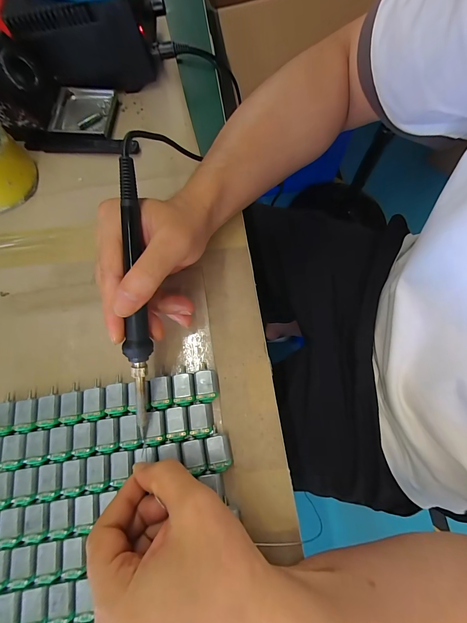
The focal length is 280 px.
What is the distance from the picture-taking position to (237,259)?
0.292m

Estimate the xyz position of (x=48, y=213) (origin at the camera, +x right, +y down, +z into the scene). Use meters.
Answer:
(-0.205, -0.109, 0.311)

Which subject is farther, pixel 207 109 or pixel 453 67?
pixel 207 109

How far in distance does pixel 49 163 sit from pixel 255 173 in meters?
0.250

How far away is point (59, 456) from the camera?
0.229 meters

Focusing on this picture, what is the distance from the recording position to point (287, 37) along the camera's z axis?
0.680 meters

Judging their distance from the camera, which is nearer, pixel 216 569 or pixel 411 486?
pixel 216 569

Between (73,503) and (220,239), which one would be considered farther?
(220,239)

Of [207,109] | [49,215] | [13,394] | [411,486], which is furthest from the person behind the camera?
[207,109]

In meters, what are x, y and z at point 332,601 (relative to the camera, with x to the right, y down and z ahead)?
(0.061, 0.178, 0.172)

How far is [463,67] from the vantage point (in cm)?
20.2

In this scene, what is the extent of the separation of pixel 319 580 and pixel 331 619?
0.023 metres

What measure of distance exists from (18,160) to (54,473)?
318 mm

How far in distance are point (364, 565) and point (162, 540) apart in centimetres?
15.2

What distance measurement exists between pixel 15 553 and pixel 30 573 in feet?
0.063

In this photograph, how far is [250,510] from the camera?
22.9 cm

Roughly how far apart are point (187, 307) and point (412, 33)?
0.279 metres

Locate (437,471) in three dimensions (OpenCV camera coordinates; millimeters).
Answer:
(225, 176, 308)

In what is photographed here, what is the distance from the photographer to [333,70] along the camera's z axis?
27.7 centimetres

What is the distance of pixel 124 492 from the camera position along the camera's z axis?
0.640 ft

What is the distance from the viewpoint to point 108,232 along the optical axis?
0.668 ft

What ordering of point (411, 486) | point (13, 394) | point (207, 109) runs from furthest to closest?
point (207, 109)
point (411, 486)
point (13, 394)

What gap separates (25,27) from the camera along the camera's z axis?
0.287 metres
